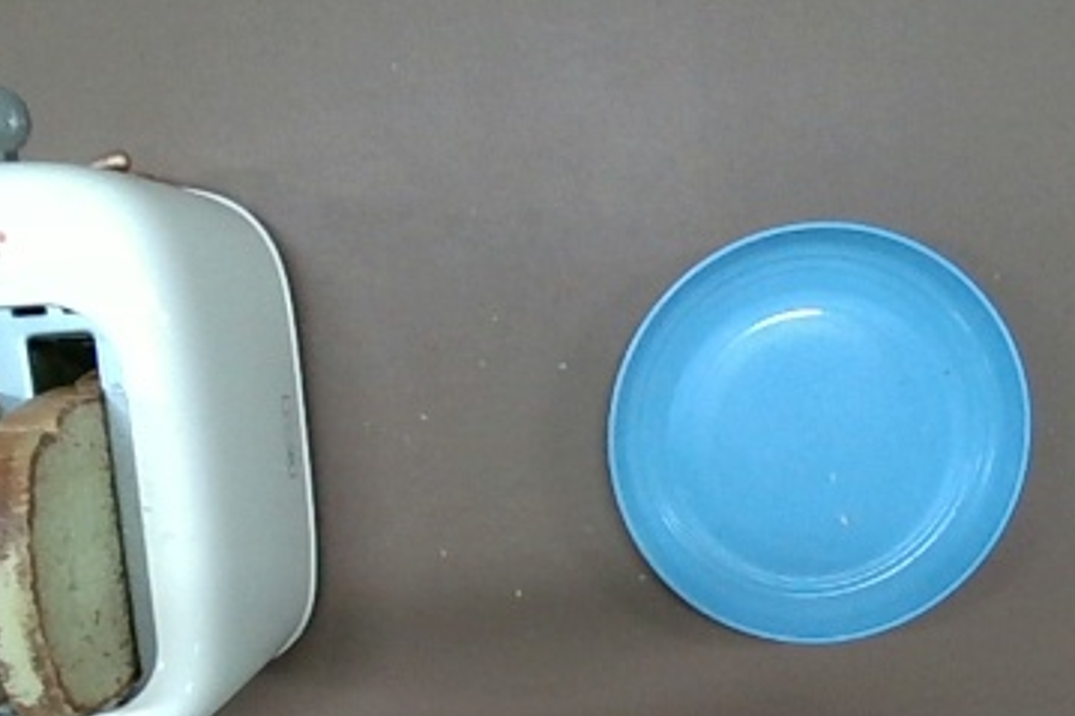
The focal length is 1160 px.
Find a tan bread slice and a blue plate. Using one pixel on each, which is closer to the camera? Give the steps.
Tan bread slice: pixel (46, 525), depth ~ 36.2 cm
Blue plate: pixel (824, 414), depth ~ 56.3 cm
Depths: 36.2 < 56.3
Closer to the camera: tan bread slice
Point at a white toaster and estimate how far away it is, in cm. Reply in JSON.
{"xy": [31, 277], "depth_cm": 40.5}
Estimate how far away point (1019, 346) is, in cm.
56.1
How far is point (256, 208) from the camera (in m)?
0.557
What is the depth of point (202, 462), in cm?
42.7
